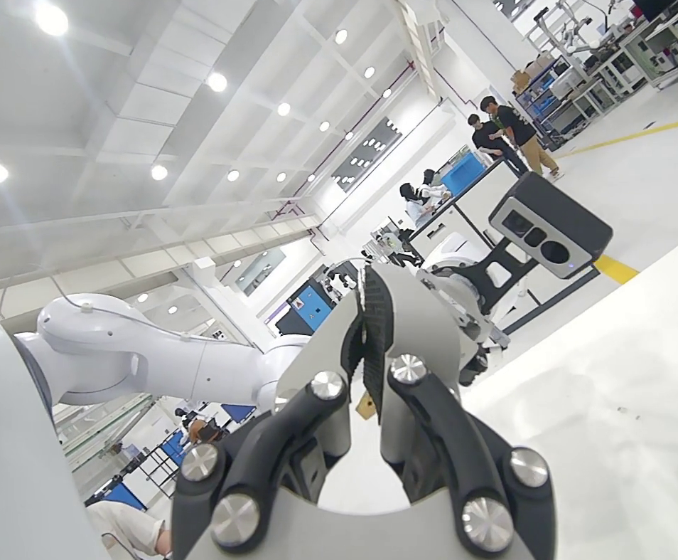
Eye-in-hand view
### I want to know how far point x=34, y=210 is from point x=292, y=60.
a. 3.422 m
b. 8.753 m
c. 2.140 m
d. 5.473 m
a.

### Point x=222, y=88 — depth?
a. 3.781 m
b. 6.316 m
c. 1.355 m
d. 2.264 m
a.

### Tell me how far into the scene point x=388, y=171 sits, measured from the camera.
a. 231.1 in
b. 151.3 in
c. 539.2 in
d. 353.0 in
a.

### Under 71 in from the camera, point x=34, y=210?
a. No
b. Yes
a.

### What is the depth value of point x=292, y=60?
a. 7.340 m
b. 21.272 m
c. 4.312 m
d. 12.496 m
c.

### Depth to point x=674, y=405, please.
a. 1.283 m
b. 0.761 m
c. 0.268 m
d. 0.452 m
c.

